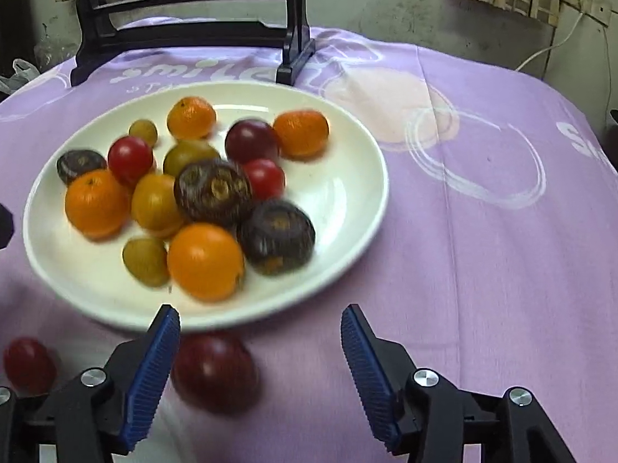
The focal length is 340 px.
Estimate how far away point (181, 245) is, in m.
0.166
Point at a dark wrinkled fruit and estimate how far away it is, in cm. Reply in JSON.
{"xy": [276, 238], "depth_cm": 17.9}
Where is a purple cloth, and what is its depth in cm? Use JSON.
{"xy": [510, 266], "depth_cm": 18.5}
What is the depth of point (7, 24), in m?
0.986
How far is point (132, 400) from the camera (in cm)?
7.1
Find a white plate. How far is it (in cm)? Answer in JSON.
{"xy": [341, 188], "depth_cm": 23.4}
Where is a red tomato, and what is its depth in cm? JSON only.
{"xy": [30, 369], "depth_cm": 13.7}
